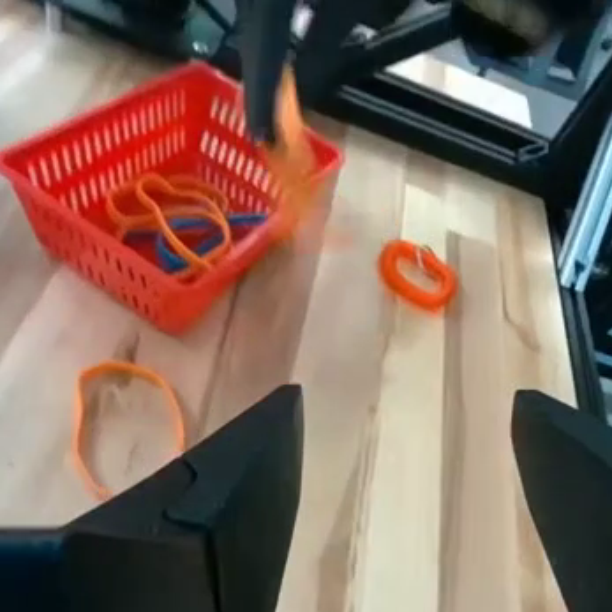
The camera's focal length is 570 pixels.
If you stood in front of the camera facing into its lens, which hand would be on the side of the red basket seen at (166,131): left or right?
right
Were the red basket seen at (166,131) exchanged with an item placed at the very middle of the picture, in which direction, right or left, would the red basket seen at (166,131) be carried?
right
